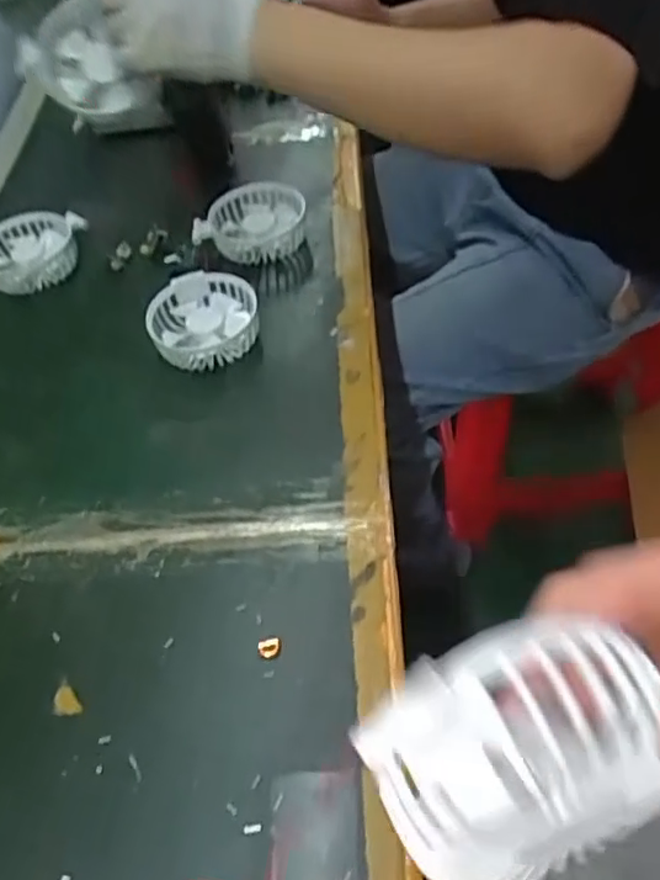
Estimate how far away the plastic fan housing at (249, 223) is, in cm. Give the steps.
Edges: (193, 223), (305, 223)
Actual span ≈ 10.7 cm
Apparent span = 305 - 193 = 112 px
Focal length ≈ 700 px
Distance = focal length × actual span / apparent span = 700 × 10.7 / 112 = 66.9 cm
